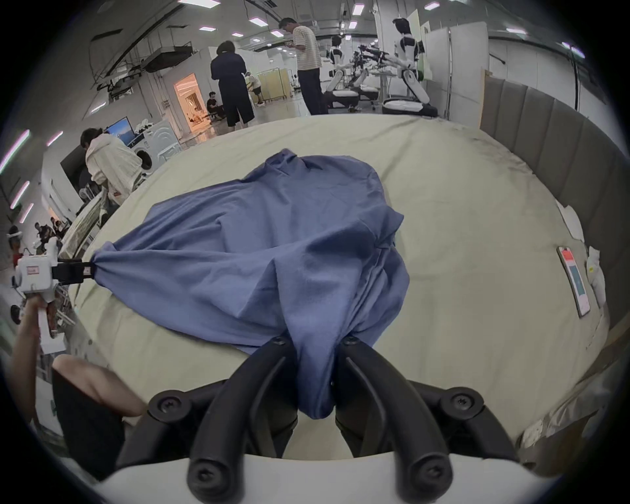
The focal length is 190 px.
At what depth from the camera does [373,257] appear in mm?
168

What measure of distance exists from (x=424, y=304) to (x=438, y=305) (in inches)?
0.74

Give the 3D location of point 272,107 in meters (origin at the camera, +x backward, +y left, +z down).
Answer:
(-4.455, 1.284, -4.348)

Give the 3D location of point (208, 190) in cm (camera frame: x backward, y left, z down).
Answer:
(-36.2, 23.8, -13.9)

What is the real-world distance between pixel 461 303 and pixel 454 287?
2.1 centimetres

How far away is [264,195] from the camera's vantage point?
29.5cm

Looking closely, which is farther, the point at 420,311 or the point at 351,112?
the point at 351,112

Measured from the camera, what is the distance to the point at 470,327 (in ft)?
0.489

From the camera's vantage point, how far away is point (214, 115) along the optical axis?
4.860 meters

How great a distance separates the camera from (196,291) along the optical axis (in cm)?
18.0

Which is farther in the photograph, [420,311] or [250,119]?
[250,119]

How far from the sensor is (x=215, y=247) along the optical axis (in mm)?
235

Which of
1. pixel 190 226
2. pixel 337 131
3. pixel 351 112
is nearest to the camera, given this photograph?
pixel 190 226

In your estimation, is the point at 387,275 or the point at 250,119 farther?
the point at 250,119

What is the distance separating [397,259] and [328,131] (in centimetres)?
57.6

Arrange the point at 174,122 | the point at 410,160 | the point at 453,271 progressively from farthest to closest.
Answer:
1. the point at 174,122
2. the point at 410,160
3. the point at 453,271

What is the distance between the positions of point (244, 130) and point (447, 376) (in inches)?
47.01

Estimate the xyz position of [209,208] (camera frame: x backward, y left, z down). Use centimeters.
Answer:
(-30.0, 19.1, -7.8)

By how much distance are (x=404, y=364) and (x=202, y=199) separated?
16.01 inches

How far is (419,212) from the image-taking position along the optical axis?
26.4 cm

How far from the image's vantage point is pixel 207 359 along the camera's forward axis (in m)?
0.170

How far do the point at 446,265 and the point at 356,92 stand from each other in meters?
4.054

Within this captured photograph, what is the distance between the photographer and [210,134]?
3.717 meters
